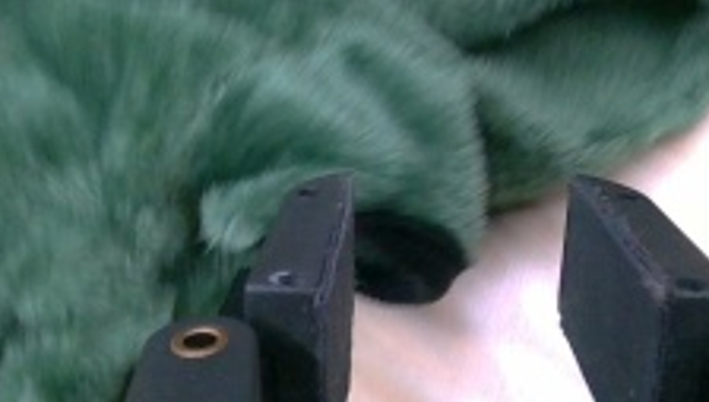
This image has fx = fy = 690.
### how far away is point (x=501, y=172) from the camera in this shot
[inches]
6.6 in

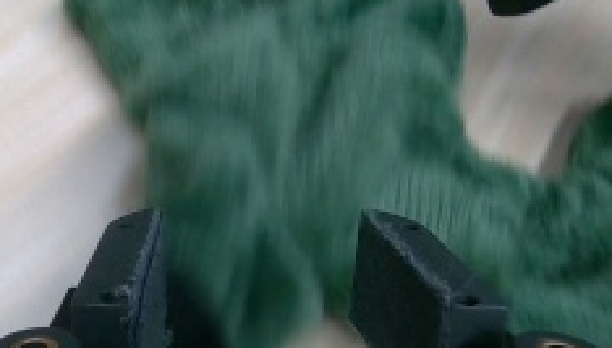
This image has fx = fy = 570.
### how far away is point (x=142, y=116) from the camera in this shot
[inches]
8.1 in

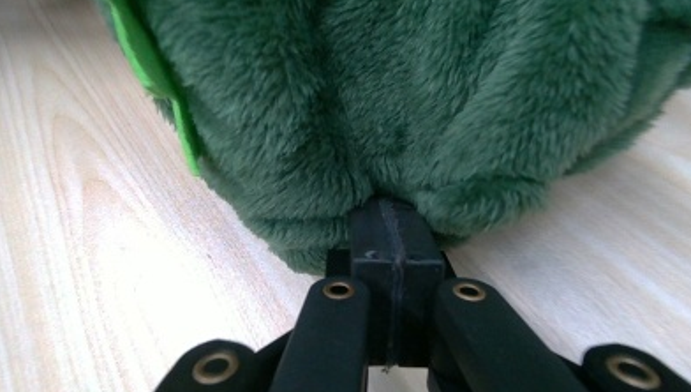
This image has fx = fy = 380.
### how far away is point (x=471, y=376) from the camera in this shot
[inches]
2.1 in

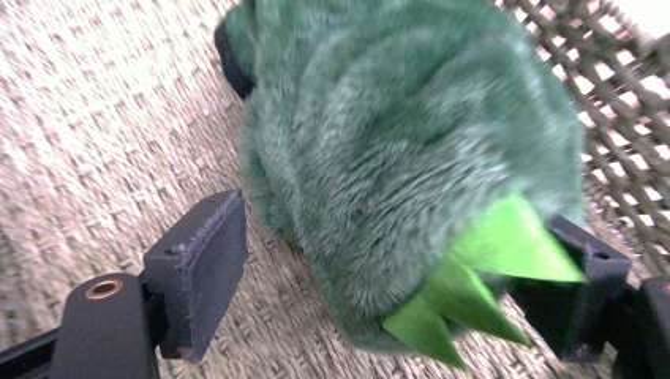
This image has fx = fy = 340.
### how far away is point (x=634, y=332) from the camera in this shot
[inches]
2.4 in

